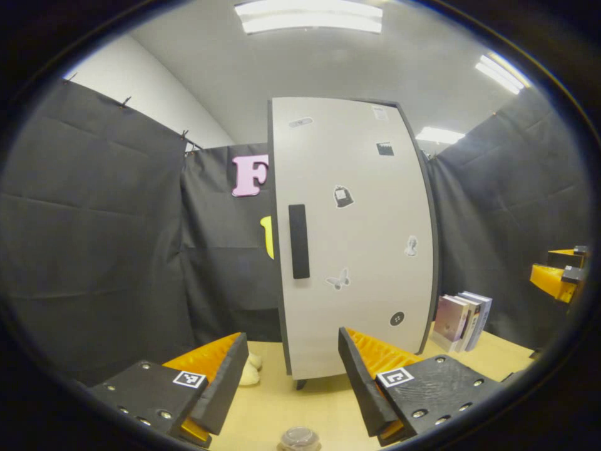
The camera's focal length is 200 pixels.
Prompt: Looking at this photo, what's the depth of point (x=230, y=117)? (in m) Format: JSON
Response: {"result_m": 2.79}

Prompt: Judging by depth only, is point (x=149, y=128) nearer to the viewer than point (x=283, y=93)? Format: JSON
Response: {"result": true}

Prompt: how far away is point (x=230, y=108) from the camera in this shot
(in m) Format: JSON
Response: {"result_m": 2.57}

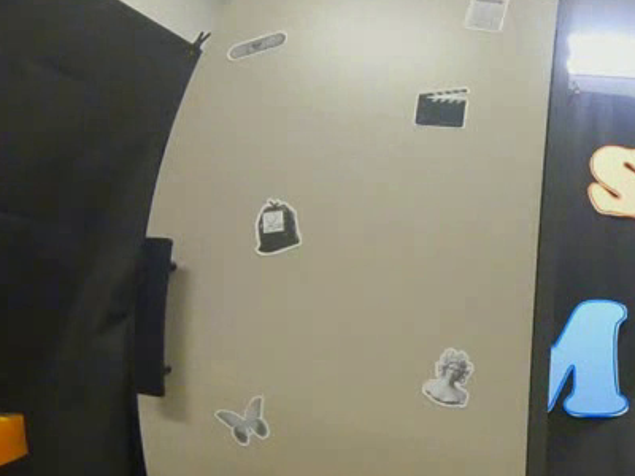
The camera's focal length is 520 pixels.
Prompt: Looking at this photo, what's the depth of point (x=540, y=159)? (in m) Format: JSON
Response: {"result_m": 0.40}

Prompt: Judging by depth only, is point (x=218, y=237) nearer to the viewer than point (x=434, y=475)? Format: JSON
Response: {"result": false}

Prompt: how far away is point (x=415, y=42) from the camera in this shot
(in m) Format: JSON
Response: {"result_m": 0.46}

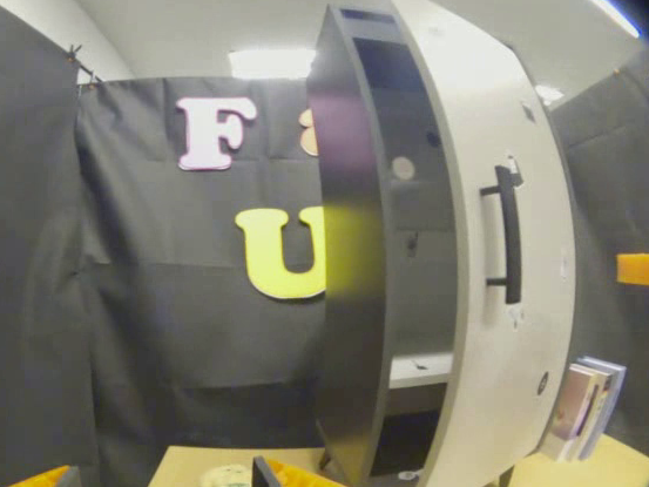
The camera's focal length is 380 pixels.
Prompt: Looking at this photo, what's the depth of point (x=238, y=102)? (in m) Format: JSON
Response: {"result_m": 1.50}

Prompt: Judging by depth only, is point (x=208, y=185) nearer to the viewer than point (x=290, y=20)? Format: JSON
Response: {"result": true}

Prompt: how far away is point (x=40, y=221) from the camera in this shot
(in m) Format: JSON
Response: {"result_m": 0.88}

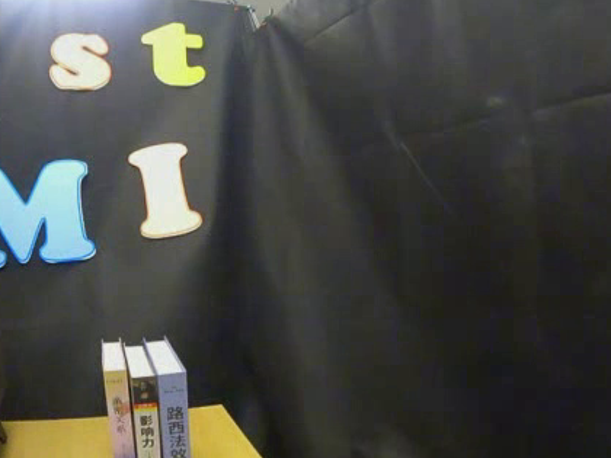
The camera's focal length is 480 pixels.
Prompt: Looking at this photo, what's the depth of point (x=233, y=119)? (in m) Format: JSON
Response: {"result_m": 1.30}

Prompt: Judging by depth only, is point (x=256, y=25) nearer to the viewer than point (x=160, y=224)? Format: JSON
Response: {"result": false}

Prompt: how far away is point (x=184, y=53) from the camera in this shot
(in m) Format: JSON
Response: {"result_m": 1.28}

